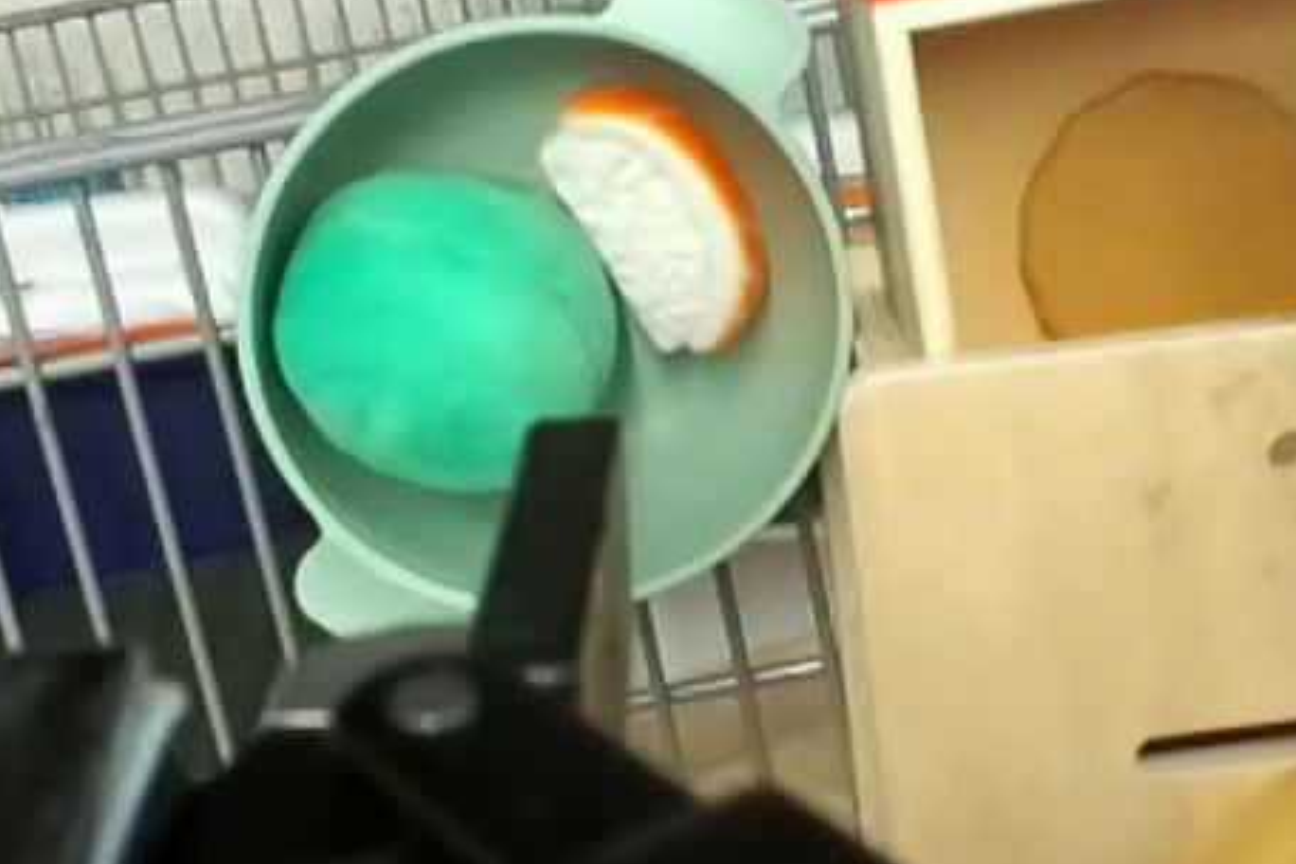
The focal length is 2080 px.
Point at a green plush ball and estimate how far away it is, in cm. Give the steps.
Pixel: (444, 297)
Edges: (275, 308), (615, 357)
Size in the image = sqrt((615 - 275)^2 + (357 - 308)^2) = 344 px
Real size: about 6.5 cm
Depth = focal length * real size / size in the image = 2080 * 6.5 / 344 = 39.3 cm
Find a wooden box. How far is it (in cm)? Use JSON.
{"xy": [1203, 92], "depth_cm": 43.0}
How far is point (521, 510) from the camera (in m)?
0.140
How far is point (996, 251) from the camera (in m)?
0.434
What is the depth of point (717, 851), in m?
0.094
